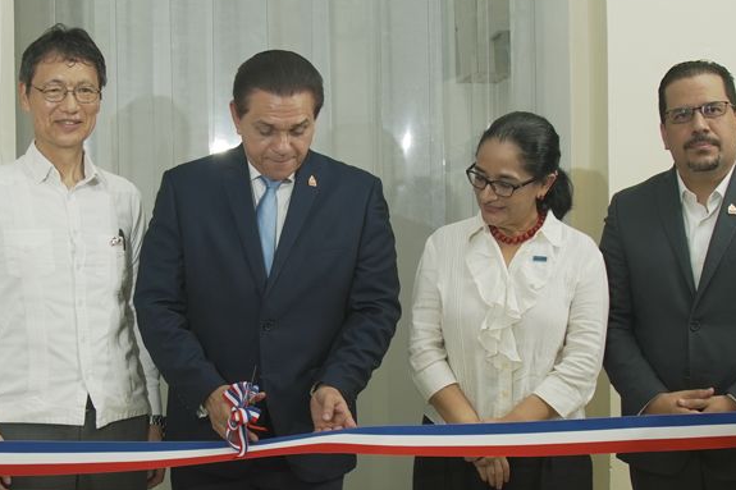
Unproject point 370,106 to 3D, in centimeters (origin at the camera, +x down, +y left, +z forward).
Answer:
(-48, -1, 332)

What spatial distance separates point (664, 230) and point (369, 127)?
3.81 ft

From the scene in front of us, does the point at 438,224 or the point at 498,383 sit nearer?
the point at 498,383

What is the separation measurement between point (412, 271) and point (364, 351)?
1013 mm

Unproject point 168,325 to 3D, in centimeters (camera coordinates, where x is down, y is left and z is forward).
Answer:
(20, 49, 229)

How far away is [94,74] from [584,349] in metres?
1.43

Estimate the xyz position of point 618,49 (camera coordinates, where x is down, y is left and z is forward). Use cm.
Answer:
(-65, -83, 323)

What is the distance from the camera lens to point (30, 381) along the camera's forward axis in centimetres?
231

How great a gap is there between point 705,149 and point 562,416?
2.53ft

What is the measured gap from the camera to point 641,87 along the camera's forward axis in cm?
323

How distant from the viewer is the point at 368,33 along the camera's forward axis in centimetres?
331

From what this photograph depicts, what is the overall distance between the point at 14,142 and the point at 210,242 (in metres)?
1.16

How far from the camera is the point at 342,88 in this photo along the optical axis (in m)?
3.31

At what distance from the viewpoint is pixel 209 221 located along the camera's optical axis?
237 cm

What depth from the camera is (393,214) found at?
3.34 meters

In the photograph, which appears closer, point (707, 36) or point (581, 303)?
point (581, 303)

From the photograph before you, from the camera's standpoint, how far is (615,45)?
10.6ft

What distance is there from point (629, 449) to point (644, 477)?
0.24 meters

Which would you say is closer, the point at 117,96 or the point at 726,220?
the point at 726,220

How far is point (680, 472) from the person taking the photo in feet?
8.01

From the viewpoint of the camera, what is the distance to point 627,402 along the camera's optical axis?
8.36 ft
